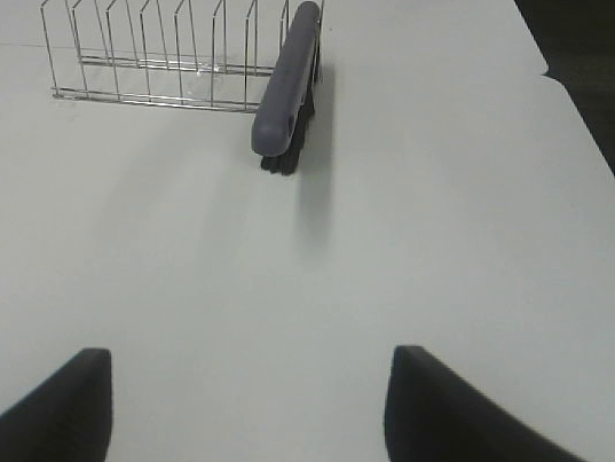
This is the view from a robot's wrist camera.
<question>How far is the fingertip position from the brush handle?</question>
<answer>Around 28.9 centimetres.</answer>
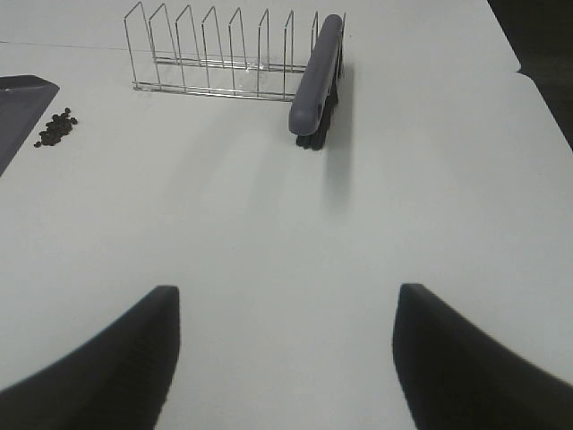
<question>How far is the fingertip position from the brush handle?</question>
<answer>Around 33.6 centimetres.</answer>
